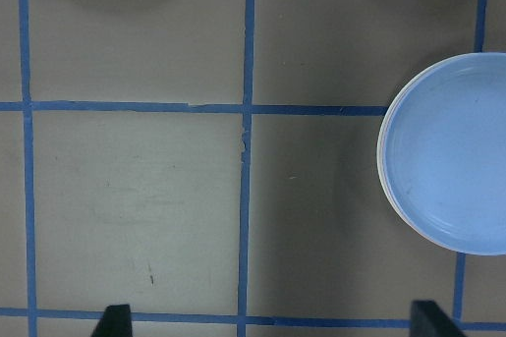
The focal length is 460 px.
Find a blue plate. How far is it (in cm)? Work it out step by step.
Position in the image: (467, 152)
Endpoints: (460, 55), (460, 252)
Size in pixels = 252 - 55 = 197 px
True size ~ 20.5 cm
Distance = focal length * true size / size in pixels = 460 * 20.5 / 197 = 47.9 cm
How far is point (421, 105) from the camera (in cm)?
47.8
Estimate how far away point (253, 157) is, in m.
0.505
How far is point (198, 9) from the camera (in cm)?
48.3
